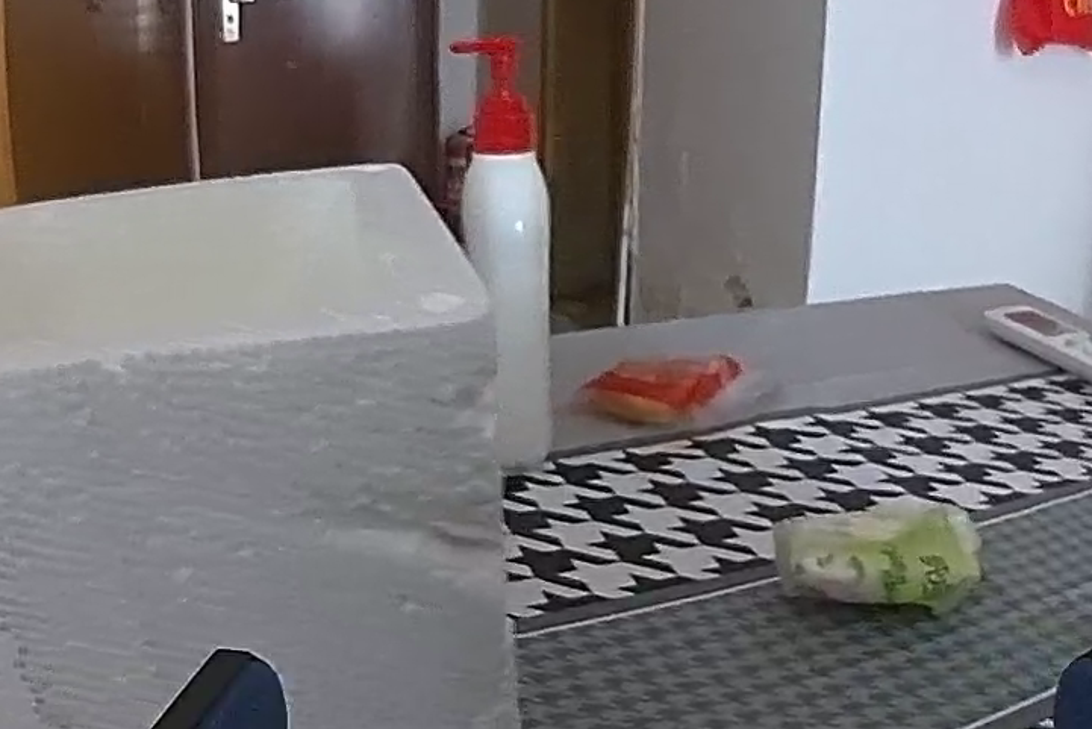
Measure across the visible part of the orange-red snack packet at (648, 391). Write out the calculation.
Physical span ~ 7.8 cm
Edges: (582, 395), (727, 388)
Span in pixels = sqrt((727 - 582)**2 + (395 - 388)**2) = 145 px
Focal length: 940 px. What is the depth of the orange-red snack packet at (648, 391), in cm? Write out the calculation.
Distance = focal length * physical span / span in pixels = 940 * 7.8 / 145 = 50.6 cm
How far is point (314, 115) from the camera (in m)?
3.54
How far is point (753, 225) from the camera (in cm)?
174.3
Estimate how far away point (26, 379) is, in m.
0.13
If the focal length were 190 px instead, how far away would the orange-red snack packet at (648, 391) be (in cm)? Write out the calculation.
Distance = focal length * physical span / span in pixels = 190 * 7.8 / 145 = 10.2 cm
